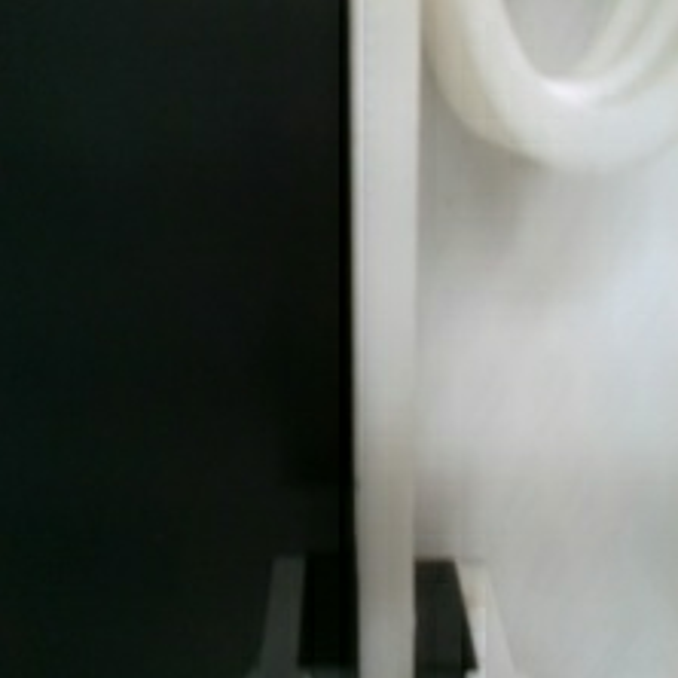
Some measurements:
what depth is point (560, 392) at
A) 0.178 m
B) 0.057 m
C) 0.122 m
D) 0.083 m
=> D
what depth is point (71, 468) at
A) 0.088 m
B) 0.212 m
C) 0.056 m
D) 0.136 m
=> A
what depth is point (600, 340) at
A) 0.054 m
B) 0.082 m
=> B
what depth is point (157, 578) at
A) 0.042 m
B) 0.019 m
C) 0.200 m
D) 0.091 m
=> D
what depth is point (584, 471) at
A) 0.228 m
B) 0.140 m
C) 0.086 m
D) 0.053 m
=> C
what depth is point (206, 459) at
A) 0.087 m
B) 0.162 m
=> A
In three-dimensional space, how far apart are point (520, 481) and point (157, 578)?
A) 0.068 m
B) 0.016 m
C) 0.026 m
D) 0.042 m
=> A
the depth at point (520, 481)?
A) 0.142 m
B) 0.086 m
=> B
